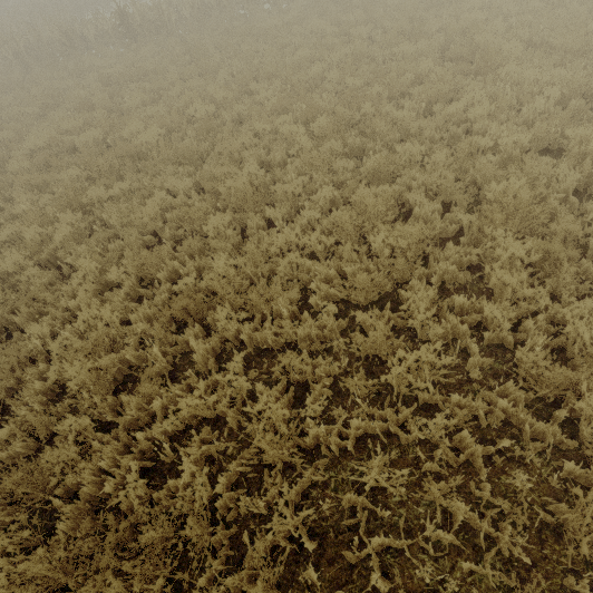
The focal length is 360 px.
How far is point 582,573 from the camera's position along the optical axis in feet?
9.63

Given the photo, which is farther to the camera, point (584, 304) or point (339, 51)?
point (339, 51)

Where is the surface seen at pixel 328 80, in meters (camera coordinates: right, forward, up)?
(1.01, 11.24, 6.69)

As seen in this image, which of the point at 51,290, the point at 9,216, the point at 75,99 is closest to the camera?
the point at 51,290

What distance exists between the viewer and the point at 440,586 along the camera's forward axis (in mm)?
3067

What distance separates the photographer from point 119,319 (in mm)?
6143

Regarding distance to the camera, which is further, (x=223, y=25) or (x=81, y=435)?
(x=223, y=25)

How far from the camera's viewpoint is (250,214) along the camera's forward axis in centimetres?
679

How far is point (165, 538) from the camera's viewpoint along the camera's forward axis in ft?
12.2

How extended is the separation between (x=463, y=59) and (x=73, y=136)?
457 inches

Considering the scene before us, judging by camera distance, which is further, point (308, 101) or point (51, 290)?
point (308, 101)

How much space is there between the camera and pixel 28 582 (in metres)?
3.67

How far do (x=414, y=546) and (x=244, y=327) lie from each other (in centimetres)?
318

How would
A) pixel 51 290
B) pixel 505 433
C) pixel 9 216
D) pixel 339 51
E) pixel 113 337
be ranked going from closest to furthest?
pixel 505 433 → pixel 113 337 → pixel 51 290 → pixel 9 216 → pixel 339 51

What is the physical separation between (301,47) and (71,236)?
33.5 ft

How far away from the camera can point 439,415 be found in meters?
3.66

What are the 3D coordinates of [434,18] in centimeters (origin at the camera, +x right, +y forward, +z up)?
(465, 1204, 932)

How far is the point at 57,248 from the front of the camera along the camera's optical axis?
25.7ft

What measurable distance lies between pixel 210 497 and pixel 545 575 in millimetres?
3307

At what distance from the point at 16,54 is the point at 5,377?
22861 millimetres

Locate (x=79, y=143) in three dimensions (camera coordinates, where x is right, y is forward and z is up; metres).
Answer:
(-6.36, 10.91, 4.49)

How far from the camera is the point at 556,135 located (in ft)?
21.0

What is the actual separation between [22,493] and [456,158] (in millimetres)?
8408
